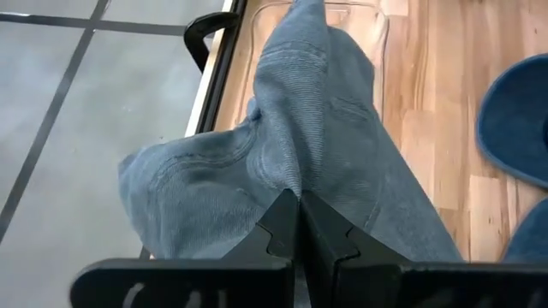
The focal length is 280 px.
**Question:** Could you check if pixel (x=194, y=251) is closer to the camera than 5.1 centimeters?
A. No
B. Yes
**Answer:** A

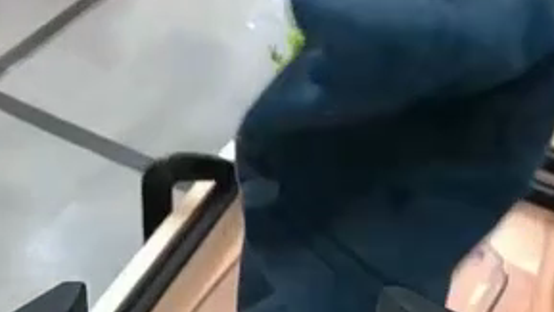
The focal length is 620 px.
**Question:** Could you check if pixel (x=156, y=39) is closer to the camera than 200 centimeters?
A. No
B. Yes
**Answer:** A

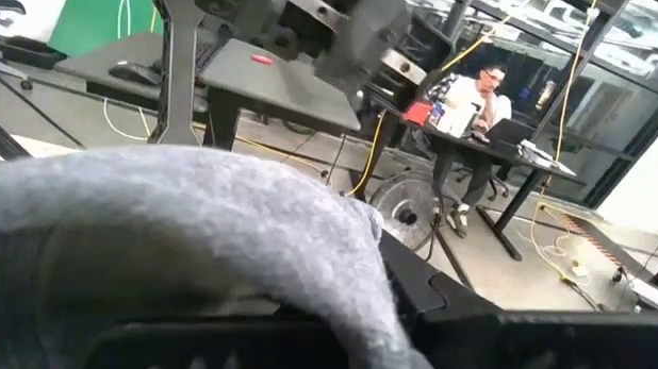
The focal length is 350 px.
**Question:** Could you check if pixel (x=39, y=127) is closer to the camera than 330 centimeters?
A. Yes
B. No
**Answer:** A

